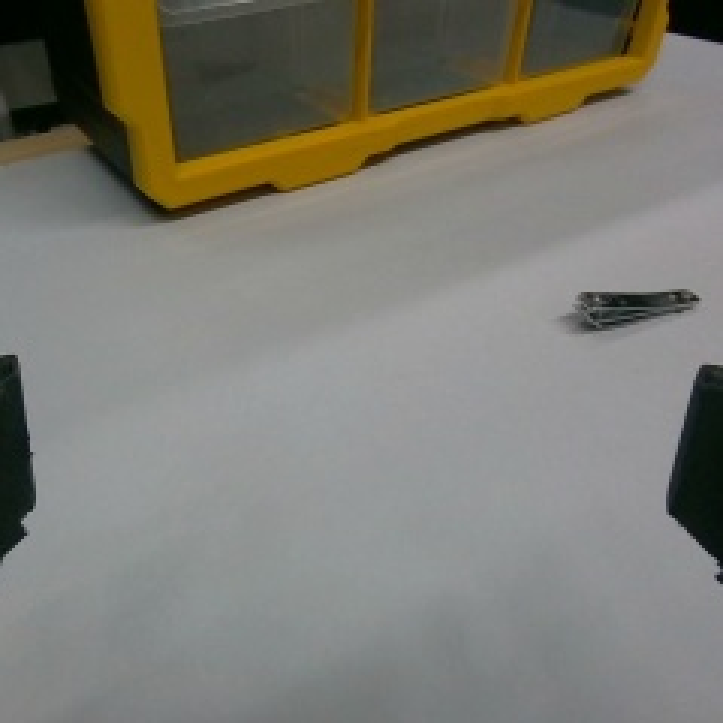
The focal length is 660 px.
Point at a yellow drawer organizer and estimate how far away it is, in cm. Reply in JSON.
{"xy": [230, 94], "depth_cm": 33.1}
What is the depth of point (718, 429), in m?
0.08
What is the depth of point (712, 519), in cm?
8.4
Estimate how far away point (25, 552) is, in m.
0.19
